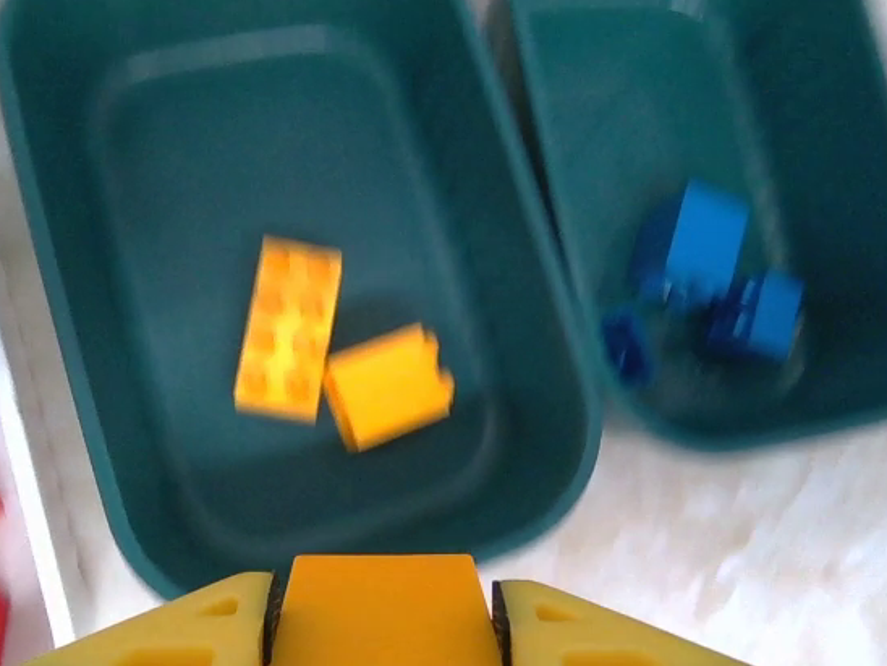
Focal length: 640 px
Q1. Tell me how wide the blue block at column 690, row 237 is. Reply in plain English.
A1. Something like 4.4 centimeters.

